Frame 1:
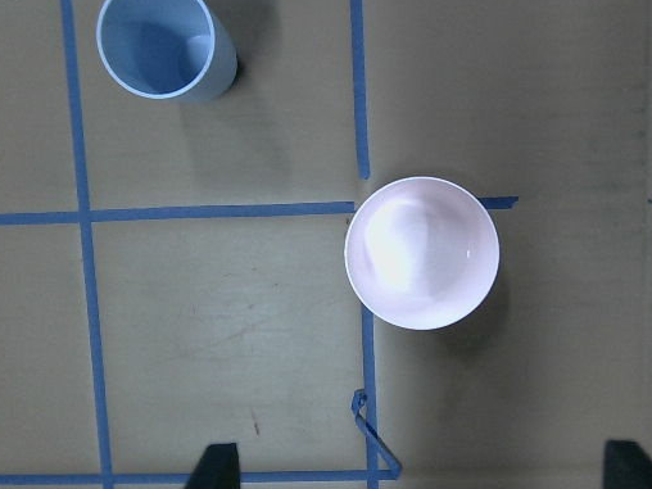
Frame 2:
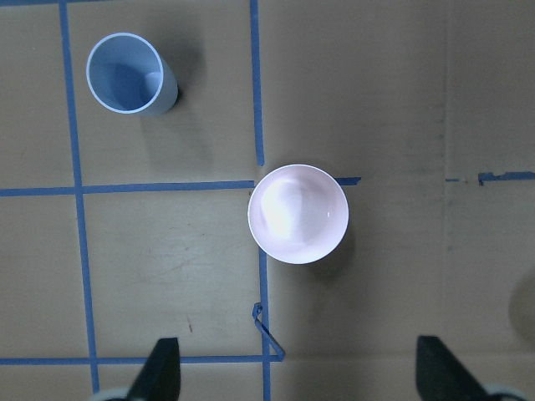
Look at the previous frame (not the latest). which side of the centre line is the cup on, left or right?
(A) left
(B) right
(A) left
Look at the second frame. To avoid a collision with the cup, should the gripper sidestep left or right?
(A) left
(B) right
(B) right
